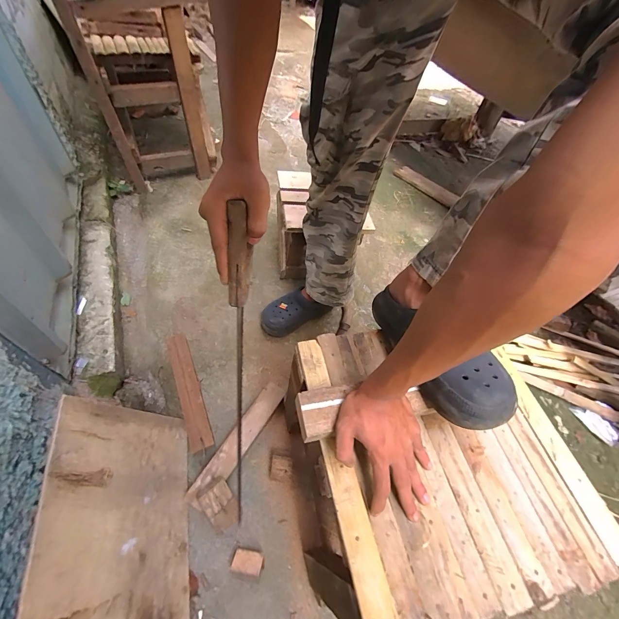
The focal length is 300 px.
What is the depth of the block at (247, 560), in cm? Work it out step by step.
Opposite edges: (232, 558), (263, 566)
True span ~ 6.8 cm
Span in the image = sqrt((263 - 232)**2 + (566 - 558)**2) = 32 px
Depth = focal length * true span / span in the image = 300 * 6.8 / 32 = 63.8 cm
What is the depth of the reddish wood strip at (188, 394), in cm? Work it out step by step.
Opposite edges: (177, 334), (202, 450)
True span ~ 31.2 cm
Span in the image = sqrt((202 - 177)**2 + (450 - 334)**2) = 119 px
Depth = focal length * true span / span in the image = 300 * 31.2 / 119 = 78.7 cm
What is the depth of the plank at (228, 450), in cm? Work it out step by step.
Opposite edges: (284, 390), (198, 509)
True span ~ 35.9 cm
Span in the image = sqrt((284 - 198)**2 + (509 - 390)**2) = 147 px
Depth = focal length * true span / span in the image = 300 * 35.9 / 147 = 73.3 cm
